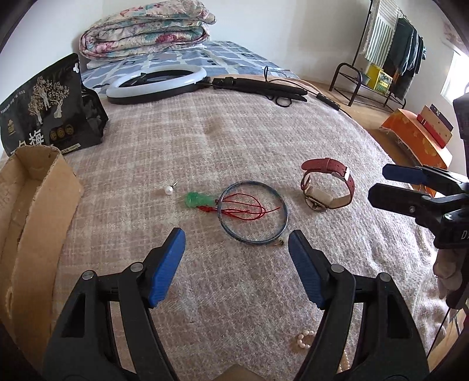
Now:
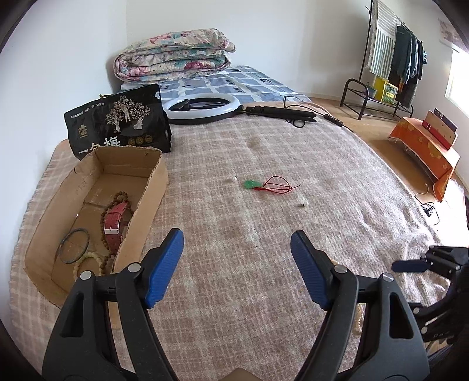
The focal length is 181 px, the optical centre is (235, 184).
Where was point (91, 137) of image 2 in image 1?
[17, 133]
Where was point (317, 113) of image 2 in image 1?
[308, 91]
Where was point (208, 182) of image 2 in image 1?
[130, 195]
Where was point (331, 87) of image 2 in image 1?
[320, 70]
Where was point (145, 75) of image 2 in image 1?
[112, 50]
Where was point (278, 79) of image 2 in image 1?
[262, 55]
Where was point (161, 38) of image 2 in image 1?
[132, 10]
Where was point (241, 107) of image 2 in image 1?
[206, 79]
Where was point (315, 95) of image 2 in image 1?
[303, 77]
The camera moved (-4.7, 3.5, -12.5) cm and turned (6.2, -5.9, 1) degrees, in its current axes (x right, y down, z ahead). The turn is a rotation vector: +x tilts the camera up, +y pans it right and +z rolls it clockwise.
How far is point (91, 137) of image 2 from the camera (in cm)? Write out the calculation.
Match in image 1: (17, 133)
Lens distortion: too large to triangulate
Estimated depth ≈ 28.0 cm
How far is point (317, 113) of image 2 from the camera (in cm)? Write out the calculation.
Match in image 1: (308, 91)
Lens distortion: too large to triangulate
Estimated depth ≈ 54.5 cm
